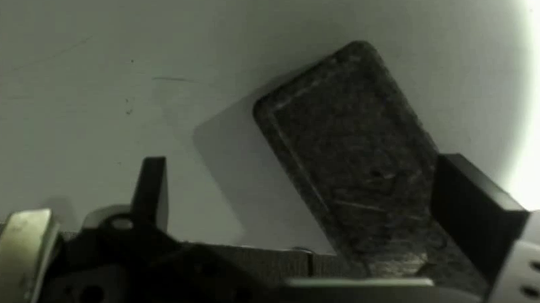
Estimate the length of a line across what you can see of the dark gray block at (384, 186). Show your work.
Actual size ≈ 4.8 cm
Endpoints: (320, 226), (437, 154)
Size in pixels = √((437 − 320)² + (226 − 154)²) = 137 px
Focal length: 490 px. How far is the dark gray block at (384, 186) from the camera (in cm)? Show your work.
Depth = focal length × actual size / size in pixels = 490 × 4.8 / 137 = 17.2 cm
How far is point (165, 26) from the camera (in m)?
0.218
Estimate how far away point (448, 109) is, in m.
0.195
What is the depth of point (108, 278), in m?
0.114
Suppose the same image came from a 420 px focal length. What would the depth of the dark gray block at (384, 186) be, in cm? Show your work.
Depth = focal length × actual size / size in pixels = 420 × 4.8 / 137 = 14.7 cm
